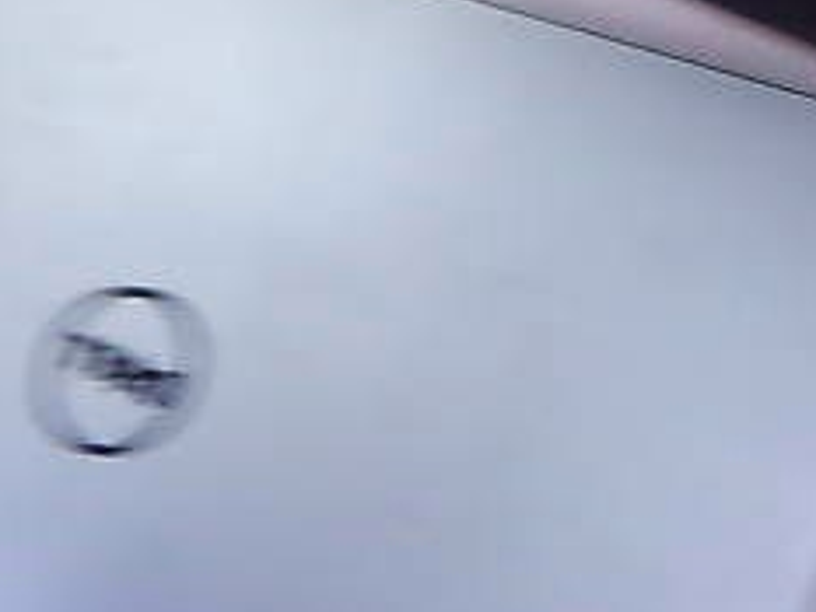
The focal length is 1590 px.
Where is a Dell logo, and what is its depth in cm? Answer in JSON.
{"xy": [117, 372], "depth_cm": 36.8}
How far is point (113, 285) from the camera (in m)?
0.378
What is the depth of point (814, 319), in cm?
32.2
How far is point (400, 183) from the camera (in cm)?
36.5
